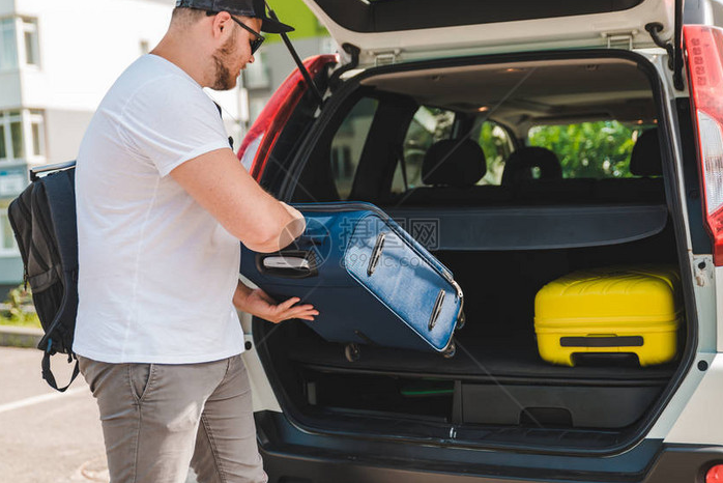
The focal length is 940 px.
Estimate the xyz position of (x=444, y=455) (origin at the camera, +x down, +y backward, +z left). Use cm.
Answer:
(61, -266, -24)

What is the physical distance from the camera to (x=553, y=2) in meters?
2.99

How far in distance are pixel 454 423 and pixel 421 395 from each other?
11.4 inches

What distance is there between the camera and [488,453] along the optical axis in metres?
2.62

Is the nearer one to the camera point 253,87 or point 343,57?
point 343,57

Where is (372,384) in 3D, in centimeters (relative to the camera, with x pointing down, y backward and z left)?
(49, -325, -4)

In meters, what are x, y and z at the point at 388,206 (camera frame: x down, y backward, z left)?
(-0.14, -3.84, -0.11)

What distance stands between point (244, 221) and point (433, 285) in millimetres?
710

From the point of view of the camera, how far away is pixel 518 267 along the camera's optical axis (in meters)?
3.76

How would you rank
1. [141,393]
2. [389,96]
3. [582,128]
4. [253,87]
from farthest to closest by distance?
1. [253,87]
2. [582,128]
3. [389,96]
4. [141,393]

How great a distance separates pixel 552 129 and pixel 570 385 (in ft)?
11.5

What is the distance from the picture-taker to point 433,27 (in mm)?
3183

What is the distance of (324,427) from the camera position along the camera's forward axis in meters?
2.86

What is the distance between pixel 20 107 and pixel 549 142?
2244 centimetres

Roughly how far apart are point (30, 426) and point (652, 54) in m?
4.47

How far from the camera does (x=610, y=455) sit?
8.17 ft

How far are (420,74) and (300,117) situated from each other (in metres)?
0.45

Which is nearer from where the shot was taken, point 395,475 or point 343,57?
point 395,475

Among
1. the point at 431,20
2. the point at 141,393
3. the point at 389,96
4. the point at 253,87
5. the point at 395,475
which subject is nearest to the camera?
the point at 141,393

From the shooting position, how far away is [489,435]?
269 cm

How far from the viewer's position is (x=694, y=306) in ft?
8.02

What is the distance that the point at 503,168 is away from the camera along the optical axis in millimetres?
4827
